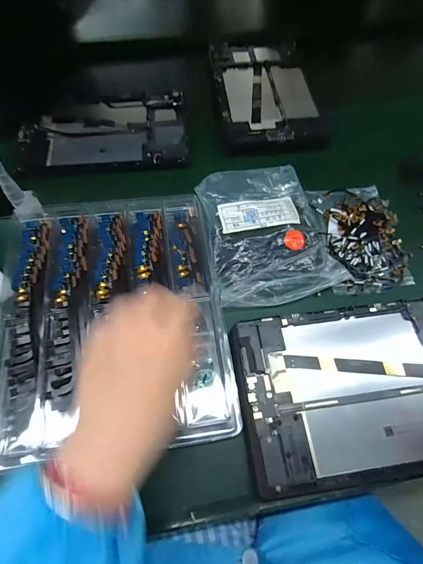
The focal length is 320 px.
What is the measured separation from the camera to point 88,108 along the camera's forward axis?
1.601 ft

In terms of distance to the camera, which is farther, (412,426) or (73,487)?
(412,426)

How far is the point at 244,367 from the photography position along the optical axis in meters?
0.31

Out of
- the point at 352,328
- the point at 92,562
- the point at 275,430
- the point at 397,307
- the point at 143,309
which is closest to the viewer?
the point at 92,562

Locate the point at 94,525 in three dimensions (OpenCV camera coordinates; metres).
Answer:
(-0.062, 0.130, 0.172)

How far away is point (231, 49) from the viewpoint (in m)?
0.56

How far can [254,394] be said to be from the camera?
29.3 centimetres

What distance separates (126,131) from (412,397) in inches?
18.94

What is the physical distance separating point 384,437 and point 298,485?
0.09m

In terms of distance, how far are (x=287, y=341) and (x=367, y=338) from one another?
0.20m

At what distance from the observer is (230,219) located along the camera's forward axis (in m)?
0.38

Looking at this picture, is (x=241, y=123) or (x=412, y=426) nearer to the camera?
(x=412, y=426)

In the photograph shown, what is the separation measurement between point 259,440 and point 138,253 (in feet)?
0.73

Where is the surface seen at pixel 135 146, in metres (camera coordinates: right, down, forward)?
(-0.107, -0.192, 0.455)

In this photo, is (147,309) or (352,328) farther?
(352,328)

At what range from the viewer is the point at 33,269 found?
0.34 m

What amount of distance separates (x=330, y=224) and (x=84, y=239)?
30.0 cm

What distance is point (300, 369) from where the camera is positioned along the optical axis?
0.31 meters

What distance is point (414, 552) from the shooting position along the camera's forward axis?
0.37 meters

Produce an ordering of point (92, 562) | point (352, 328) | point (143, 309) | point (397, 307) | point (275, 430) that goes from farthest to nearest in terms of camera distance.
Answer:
1. point (352, 328)
2. point (397, 307)
3. point (275, 430)
4. point (143, 309)
5. point (92, 562)

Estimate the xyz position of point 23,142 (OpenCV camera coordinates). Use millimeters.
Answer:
(-264, -196, 453)

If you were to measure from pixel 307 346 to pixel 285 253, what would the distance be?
0.55 m

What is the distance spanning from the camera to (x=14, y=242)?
361 mm
